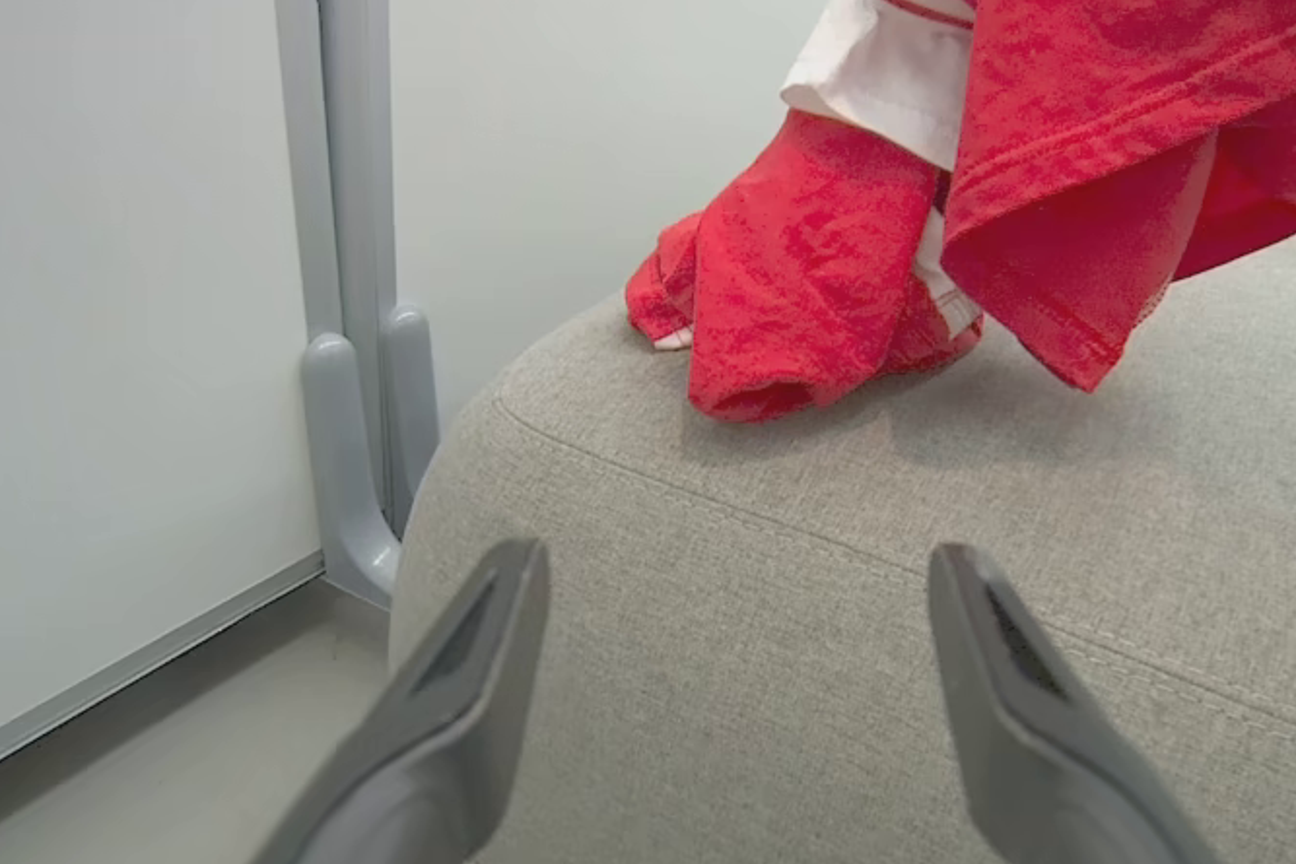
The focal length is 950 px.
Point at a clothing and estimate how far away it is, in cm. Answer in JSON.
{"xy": [1120, 4], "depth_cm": 25.8}
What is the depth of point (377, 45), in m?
0.573
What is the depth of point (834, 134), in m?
0.326
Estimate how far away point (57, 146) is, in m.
0.432
